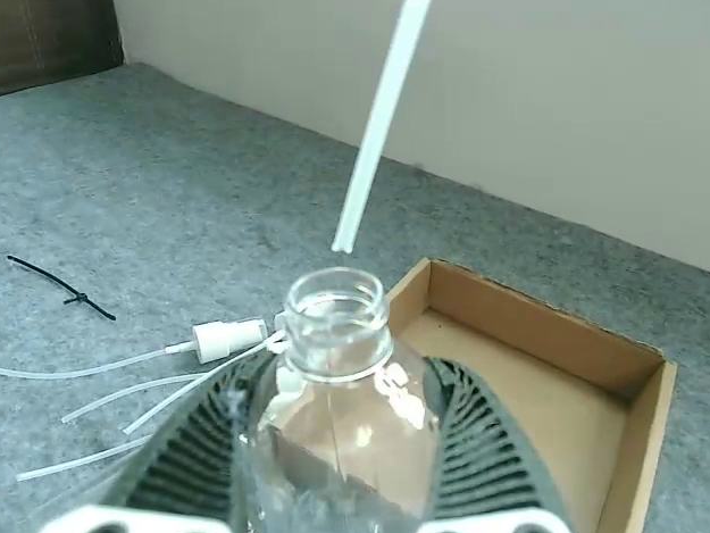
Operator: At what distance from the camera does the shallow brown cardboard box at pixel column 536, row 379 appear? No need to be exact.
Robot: I'd estimate 12in.
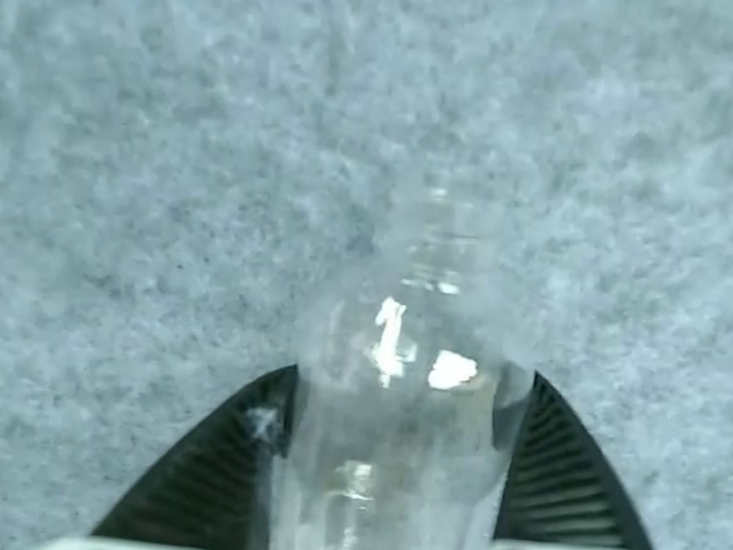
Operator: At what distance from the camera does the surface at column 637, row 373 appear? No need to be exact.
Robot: I'd estimate 5in.
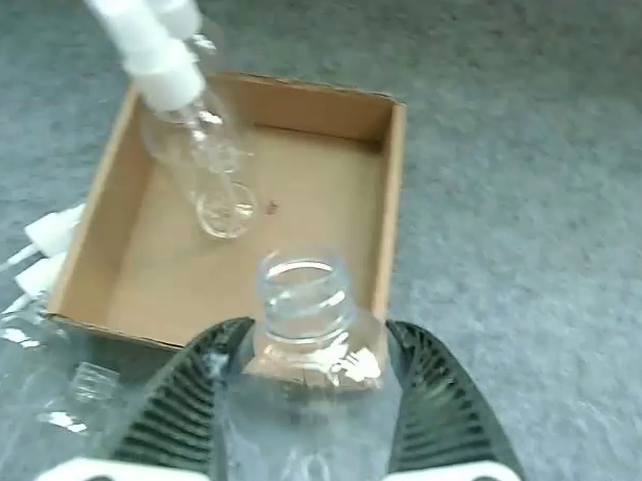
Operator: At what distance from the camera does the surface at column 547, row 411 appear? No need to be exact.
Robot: I'd estimate 9in.
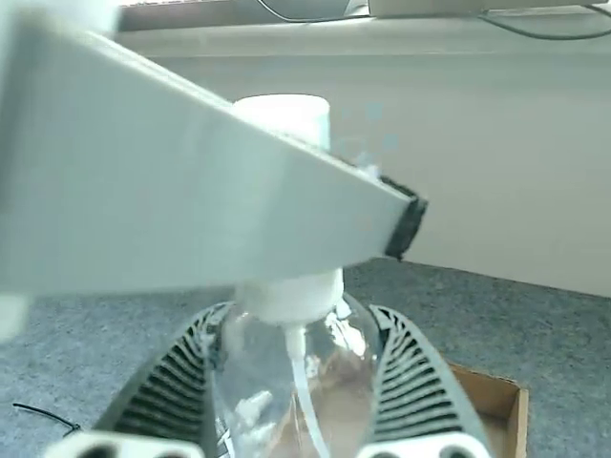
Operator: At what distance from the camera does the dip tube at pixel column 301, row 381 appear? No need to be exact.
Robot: I'd estimate 4in.
